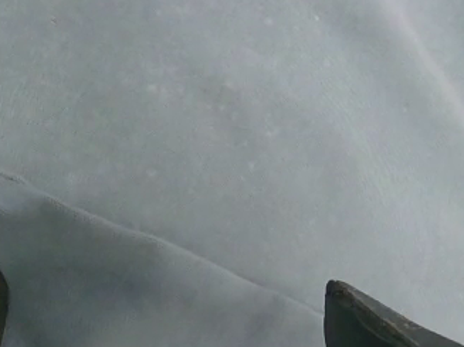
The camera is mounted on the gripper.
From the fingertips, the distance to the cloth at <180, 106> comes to 6 centimetres.
